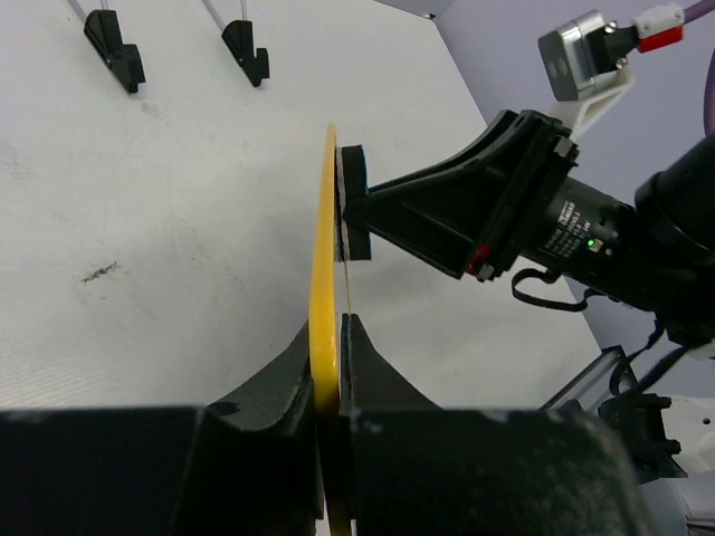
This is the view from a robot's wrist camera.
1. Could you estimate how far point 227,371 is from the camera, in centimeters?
Approximately 35.2 centimeters
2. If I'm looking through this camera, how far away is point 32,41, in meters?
Approximately 0.360 meters
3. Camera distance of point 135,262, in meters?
Approximately 0.342 meters
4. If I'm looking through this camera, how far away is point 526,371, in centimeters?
Approximately 59.5 centimeters
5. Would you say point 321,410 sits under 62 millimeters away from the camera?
No
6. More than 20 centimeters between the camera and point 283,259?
Yes
